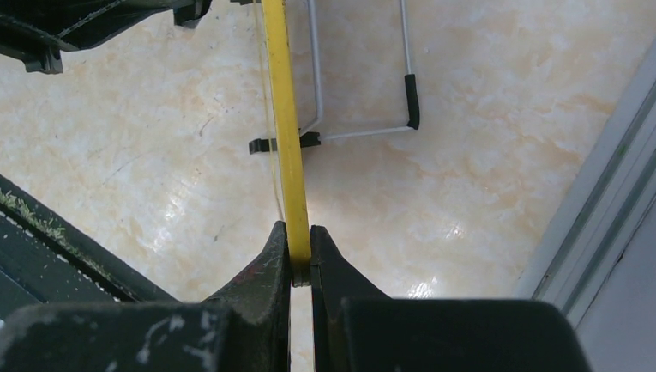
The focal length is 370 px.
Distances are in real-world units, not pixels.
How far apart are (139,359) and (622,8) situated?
44.0cm

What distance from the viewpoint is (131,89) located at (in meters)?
0.439

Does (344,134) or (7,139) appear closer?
(344,134)

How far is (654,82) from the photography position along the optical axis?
1.080ft

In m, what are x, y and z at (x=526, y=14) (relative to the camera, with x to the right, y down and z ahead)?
(0.185, -0.160, 0.345)

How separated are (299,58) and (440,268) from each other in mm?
255

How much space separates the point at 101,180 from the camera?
17.54 inches

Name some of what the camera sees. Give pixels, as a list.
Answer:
- wire stand [412, 101]

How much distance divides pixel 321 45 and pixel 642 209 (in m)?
0.351

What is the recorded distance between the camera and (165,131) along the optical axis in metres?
0.427

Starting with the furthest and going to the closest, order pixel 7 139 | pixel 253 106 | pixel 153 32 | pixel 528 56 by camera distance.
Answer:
pixel 7 139
pixel 153 32
pixel 253 106
pixel 528 56

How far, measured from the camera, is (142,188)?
0.432 m

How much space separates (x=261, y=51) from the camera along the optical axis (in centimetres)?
40.2

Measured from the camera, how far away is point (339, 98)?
38.2 centimetres

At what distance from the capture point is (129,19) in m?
0.224

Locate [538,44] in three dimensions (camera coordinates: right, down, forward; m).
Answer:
(0.194, -0.131, 0.342)

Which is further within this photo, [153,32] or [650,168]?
[153,32]

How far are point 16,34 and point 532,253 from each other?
41.0 centimetres
